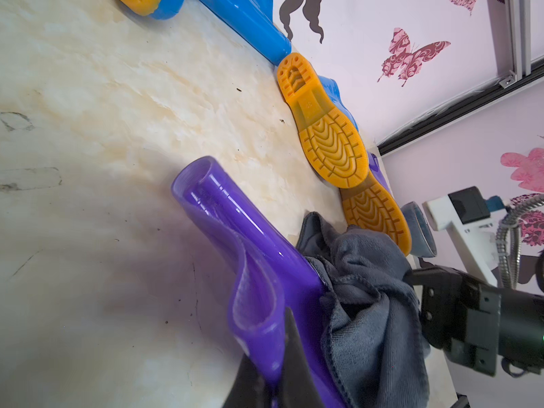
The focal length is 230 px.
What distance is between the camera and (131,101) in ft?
0.61

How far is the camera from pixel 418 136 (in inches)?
33.35

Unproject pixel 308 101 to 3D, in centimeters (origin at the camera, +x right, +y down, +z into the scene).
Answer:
(6.2, -16.3, 38.4)

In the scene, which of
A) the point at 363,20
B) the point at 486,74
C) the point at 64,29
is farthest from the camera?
the point at 486,74

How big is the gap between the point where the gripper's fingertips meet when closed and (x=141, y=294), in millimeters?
97

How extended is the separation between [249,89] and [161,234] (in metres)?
0.25

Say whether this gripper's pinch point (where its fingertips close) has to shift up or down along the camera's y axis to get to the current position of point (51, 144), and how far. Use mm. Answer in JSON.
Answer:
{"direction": "up", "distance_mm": 82}

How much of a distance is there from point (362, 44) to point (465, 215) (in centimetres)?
57.8

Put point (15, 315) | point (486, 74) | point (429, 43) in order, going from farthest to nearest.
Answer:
point (486, 74) > point (429, 43) > point (15, 315)

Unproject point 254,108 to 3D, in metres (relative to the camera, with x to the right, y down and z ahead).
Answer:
(-0.026, -0.129, 0.323)

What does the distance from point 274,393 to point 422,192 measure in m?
0.90

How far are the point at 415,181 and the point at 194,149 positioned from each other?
0.84 m

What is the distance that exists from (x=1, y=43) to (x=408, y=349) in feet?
1.14

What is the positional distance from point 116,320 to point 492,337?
0.910 ft

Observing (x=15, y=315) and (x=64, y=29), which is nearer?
(x=15, y=315)

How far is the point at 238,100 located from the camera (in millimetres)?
300

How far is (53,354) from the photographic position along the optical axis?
111mm

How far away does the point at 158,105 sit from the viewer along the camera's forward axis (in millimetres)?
205

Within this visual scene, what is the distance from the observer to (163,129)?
0.655 ft

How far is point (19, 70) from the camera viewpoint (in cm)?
13.7

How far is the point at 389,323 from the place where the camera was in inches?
7.59

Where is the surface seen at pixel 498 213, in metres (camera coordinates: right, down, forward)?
(0.214, 0.008, 0.220)

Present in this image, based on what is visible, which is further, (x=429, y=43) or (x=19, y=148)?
(x=429, y=43)

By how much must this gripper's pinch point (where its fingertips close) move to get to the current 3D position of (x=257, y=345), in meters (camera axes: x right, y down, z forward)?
(-0.002, -0.011, -0.032)

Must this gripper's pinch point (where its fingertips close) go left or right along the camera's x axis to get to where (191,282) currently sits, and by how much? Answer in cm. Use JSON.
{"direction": "left", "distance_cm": 6.0}

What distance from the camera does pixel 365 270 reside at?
0.22m

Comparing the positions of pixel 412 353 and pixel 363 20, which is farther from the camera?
pixel 363 20
